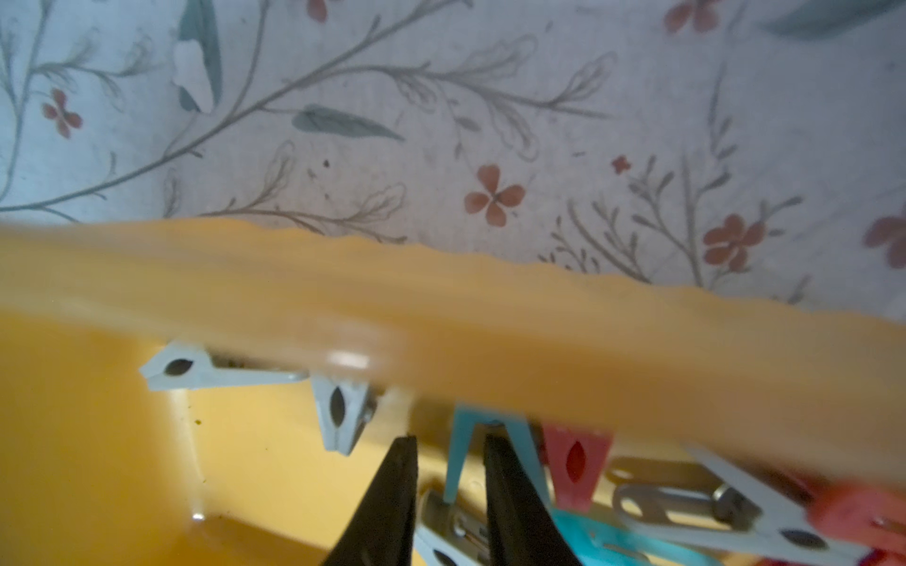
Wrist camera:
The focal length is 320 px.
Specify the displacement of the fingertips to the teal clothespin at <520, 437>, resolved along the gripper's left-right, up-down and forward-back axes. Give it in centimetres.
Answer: right 1.9, up 1.3 and back 0.3
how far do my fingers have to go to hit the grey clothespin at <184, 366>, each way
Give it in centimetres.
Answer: left 8.3, up 2.1 and forward 1.3
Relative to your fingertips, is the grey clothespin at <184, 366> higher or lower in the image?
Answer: higher
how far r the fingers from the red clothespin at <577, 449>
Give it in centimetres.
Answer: 3.6
